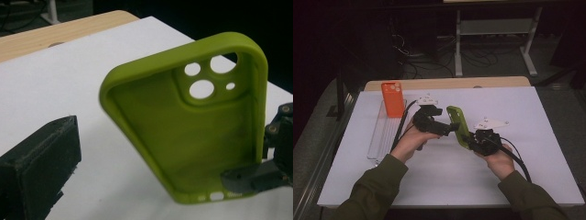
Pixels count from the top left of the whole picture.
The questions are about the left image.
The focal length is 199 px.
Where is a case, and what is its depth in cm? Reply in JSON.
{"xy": [193, 124], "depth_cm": 11.1}
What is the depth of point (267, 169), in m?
0.123
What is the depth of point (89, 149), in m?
0.223
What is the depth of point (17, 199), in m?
0.055
